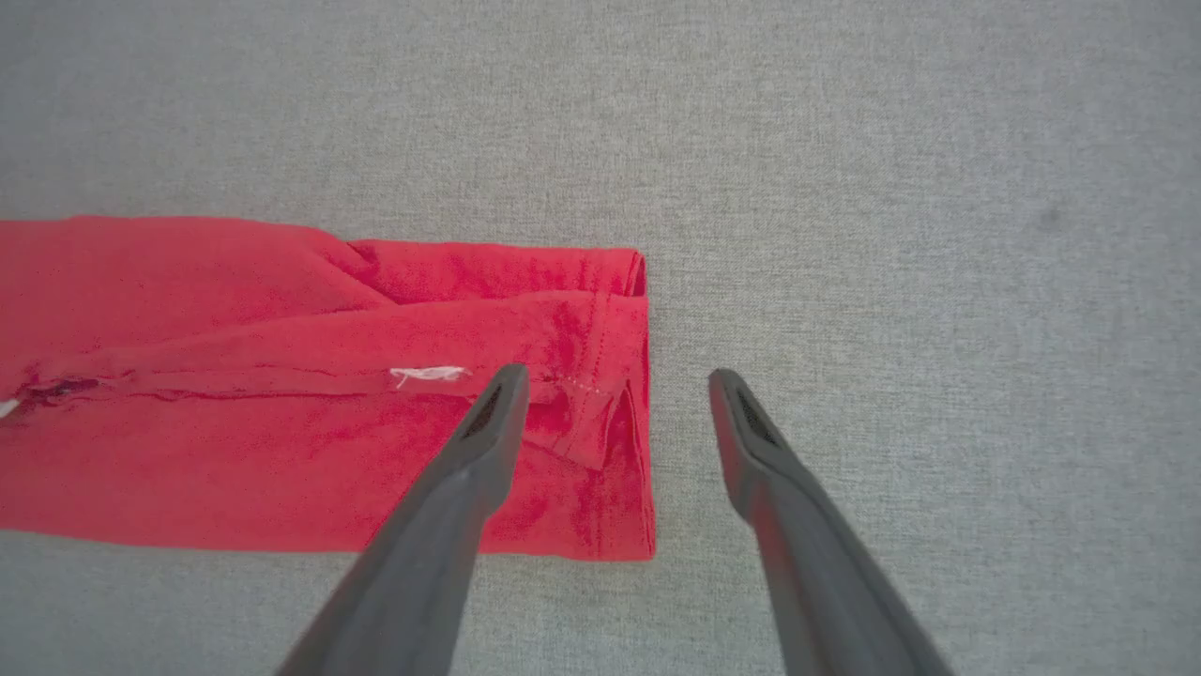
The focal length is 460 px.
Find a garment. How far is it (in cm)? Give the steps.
Pixel: (251, 362)
Endpoints: (322, 549), (331, 236)
Size in pixels = sqrt((331 - 322)**2 + (549 - 236)**2) = 313 px
True size ~ 12.4 cm
Distance from the camera = focal length * true size / size in pixels = 460 * 12.4 / 313 = 18.2 cm
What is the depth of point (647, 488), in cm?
15.7
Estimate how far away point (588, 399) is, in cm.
14.6
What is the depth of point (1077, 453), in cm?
14.8
